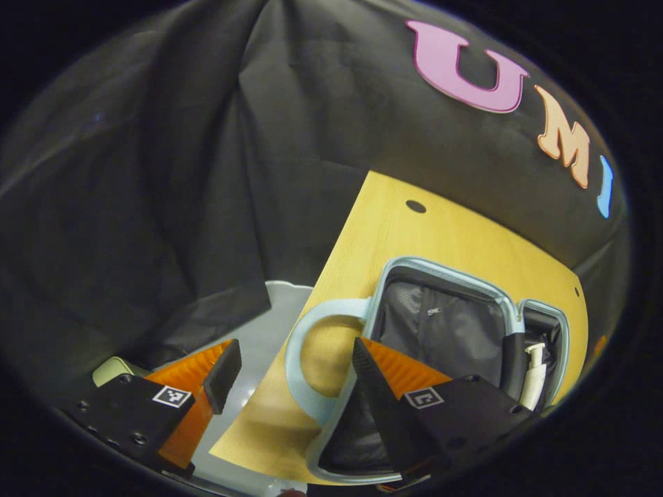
sensor-to-pixel (204, 128) distance ... 37.8 cm
farther from viewpoint pixel (483, 287) vs pixel (159, 345) ... pixel (159, 345)
pixel (209, 284) depth ... 67.7 cm
pixel (282, 261) distance from lens ... 92.1 cm
pixel (282, 261) → pixel (204, 128) length ... 67.1 cm
pixel (483, 287) to pixel (174, 277) dist ... 72.2 cm
distance from pixel (181, 373) to pixel (209, 284) ... 70.5 cm
deeper object, pixel (181, 373) vs pixel (174, 277) ... pixel (174, 277)
